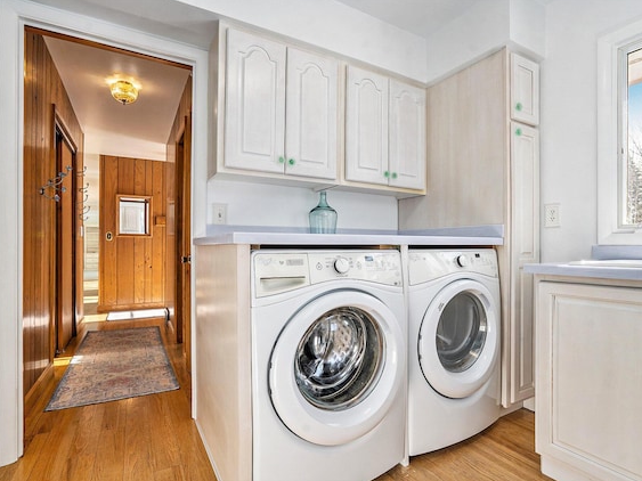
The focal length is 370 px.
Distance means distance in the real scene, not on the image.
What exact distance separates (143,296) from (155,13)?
15.4 ft

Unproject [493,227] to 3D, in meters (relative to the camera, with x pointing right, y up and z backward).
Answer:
(0.93, 0.07, -1.96)

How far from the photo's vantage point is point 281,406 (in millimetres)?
1205

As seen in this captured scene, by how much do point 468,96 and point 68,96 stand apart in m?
3.41

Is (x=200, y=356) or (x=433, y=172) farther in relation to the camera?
(x=433, y=172)

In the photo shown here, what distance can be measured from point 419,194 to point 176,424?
76.8 inches

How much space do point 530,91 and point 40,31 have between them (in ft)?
8.15

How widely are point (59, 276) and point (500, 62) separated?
143 inches

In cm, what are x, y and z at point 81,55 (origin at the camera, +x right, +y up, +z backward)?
(-169, 131, -268)

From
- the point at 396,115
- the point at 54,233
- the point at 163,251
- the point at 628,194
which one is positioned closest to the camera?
the point at 628,194

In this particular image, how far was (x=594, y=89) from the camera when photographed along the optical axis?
1870mm

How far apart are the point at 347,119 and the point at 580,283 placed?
142 centimetres

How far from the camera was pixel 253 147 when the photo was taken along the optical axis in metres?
1.86

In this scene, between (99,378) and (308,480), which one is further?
(99,378)

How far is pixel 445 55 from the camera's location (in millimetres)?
2220

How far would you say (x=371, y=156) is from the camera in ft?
7.23

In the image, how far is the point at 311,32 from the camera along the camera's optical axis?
1.94 m

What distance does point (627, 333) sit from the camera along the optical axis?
1.22m

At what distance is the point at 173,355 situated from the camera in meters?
3.19

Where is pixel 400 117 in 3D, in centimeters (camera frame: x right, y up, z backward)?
(50, 77, -231)

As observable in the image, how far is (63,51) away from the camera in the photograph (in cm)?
263

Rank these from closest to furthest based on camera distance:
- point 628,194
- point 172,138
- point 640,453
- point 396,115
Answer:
point 640,453 < point 628,194 < point 396,115 < point 172,138
